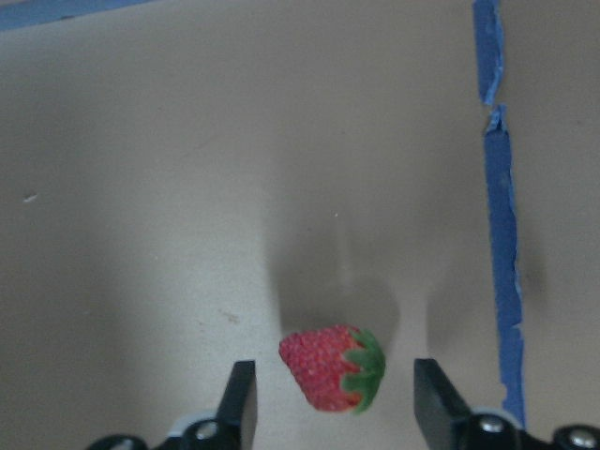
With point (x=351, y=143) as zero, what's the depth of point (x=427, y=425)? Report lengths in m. roughly -0.028 metres
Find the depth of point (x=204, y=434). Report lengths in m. roughly 0.107 metres
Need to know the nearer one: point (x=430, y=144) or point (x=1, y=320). point (x=430, y=144)
